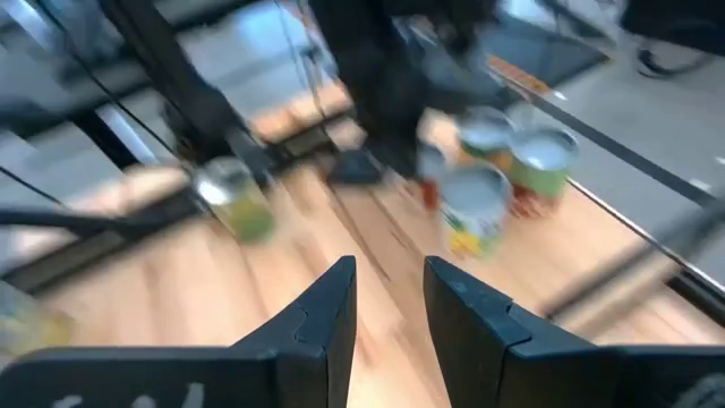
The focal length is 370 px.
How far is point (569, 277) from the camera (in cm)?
36.5
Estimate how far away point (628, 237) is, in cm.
38.1
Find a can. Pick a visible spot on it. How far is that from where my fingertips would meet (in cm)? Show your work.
Where the fingertips would meet: at (394, 269), depth: about 10.9 cm
Can: at (547, 147), depth: about 36.9 cm
Forward = object depth - fingertip depth = 36.9 - 10.9 = 26.0 cm
Right of the fingertips: about 17.9 cm
Down from the fingertips: about -7.8 cm
Distance = sqrt(forward^2 + right^2 + down^2) = sqrt(26.0^2 + 17.9^2 + (-7.8)^2) = 32.5 cm
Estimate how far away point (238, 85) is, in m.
2.415
